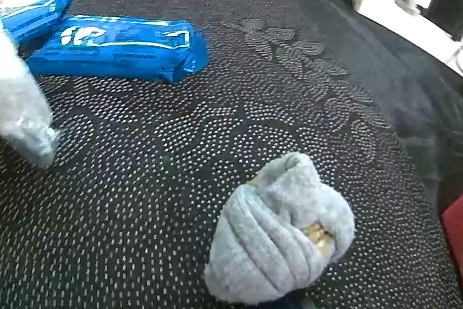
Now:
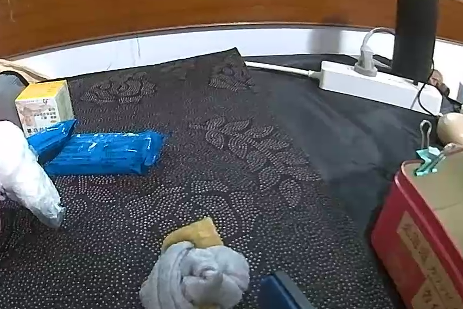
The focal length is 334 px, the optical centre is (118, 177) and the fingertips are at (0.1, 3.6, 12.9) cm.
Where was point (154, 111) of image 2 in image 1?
out of view
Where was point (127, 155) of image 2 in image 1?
[155, 52]
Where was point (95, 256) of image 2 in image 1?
[118, 220]
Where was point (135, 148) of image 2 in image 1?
[167, 43]
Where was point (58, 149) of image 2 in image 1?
[45, 36]
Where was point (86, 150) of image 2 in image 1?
[89, 41]
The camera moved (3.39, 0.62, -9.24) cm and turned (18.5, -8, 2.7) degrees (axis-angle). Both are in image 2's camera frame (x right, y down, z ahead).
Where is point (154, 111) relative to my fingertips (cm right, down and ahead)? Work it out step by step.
In image 1: out of view, so can't triangulate
Depth by eye ≈ 36.7 cm
Right of the camera ≈ 4.1 cm
Down from the camera ≈ -7.4 cm
Offset = (right, down, depth) - fingertips = (4.1, -7.4, 36.7) - (0.1, 3.6, 12.9) = (4.0, -11.0, 23.8) cm
Would closing now pinch that exact spot? no
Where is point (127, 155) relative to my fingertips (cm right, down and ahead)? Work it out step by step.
In image 1: (155, 52)
Lens distortion: small
Corrected for the turn = (155, 52) rotated by (-18.5, 8, -2.7) degrees = (196, 161)
Disparity in x = 196 - 127 = 69 px
Pixels from centre = 196 - 118 = 78 px
Depth = (focal length * move right - pixels from centre * move ahead) / disparity = (334 * 3.39 - 78 * (-9.24)) / 69 = (1132.26 - (-720.72)) / 69 = 1852.98 / 69 = 26.9 cm
Right of the camera = (x - centre x) * depth / focal length = (127 - 118) * 26.9 / 334 = 0.7 cm
Down from the camera = (y - centre y) * depth / focal length = (155 - 177) * 26.9 / 334 = -1.8 cm
Offset = (right, down, depth) - fingertips = (0.7, -1.8, 26.9) - (0.1, 3.6, 12.9) = (0.6, -5.4, 14.0) cm
Would closing now pinch that exact spot? no
